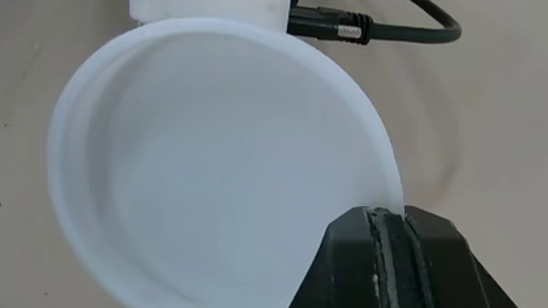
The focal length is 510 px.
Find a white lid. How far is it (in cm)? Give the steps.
Position in the image: (212, 141)
Edge pixels: (98, 281), (324, 55)
Size in pixels = sqrt((324 - 98)^2 + (281 - 55)^2) = 320 px
Actual size: about 6.5 cm
Depth = focal length * actual size / size in pixels = 510 * 6.5 / 320 = 10.4 cm
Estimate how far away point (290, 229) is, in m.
0.110
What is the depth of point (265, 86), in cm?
10.0
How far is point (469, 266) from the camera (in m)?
0.070
